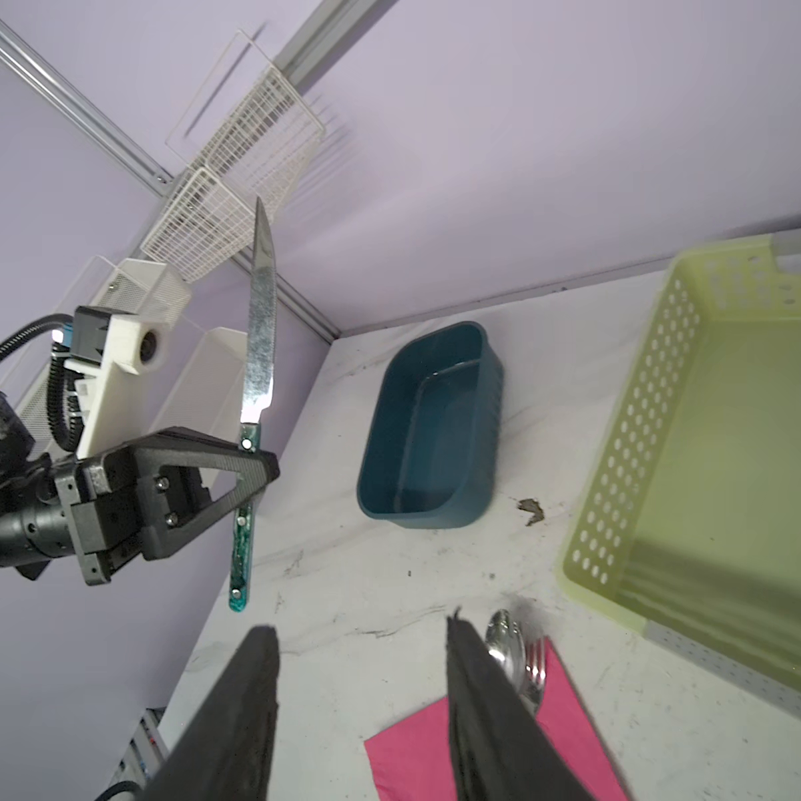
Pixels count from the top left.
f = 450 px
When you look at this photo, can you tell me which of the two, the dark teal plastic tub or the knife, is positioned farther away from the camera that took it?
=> The dark teal plastic tub is further.
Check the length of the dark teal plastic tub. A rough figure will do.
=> About 10 inches.
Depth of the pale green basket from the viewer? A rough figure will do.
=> 12 inches.
